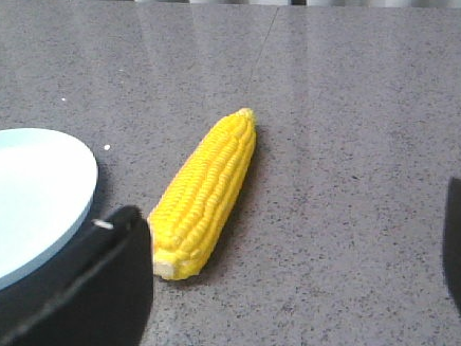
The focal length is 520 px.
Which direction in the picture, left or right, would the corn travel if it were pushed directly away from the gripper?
left
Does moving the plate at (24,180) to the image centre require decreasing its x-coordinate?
no
